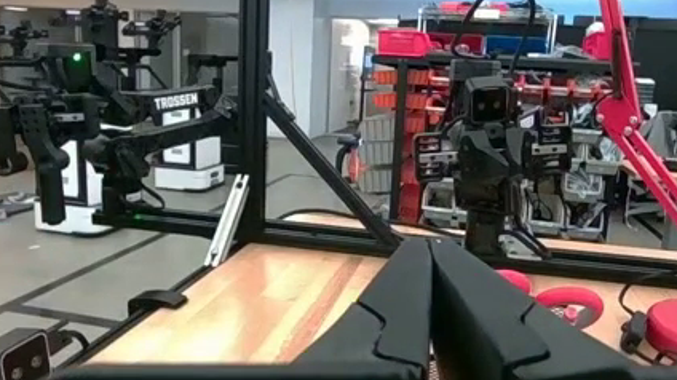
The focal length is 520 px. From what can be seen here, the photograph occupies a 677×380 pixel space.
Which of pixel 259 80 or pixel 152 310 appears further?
pixel 259 80

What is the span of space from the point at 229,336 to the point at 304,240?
276 mm

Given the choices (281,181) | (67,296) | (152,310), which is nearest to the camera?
(152,310)

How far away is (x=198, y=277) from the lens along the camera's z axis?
0.680 m

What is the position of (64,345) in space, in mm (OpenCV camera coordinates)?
(-241, 137, 478)

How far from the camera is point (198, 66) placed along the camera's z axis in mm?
4005

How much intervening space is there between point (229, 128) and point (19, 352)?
0.487m

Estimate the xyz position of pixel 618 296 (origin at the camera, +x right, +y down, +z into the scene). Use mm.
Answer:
(359, 136, 642)

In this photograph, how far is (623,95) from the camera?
589mm

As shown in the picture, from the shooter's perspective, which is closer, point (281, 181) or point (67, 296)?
point (67, 296)

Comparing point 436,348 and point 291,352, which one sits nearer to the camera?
point 436,348

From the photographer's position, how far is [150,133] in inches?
31.85

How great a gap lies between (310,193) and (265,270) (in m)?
2.817

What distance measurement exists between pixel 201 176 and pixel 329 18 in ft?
6.343

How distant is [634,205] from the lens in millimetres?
3489

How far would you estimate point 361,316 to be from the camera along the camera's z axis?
2.76 inches

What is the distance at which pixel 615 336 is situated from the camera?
1.784 ft

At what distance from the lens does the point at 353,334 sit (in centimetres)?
6.5

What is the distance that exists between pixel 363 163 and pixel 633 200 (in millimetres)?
2020

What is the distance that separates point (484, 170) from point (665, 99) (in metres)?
4.058

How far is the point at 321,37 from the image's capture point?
4.784 metres

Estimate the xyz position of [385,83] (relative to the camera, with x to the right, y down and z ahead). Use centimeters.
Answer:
(27.0, -60.1, 288.7)

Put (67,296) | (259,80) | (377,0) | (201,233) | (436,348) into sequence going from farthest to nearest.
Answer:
(377,0), (67,296), (201,233), (259,80), (436,348)
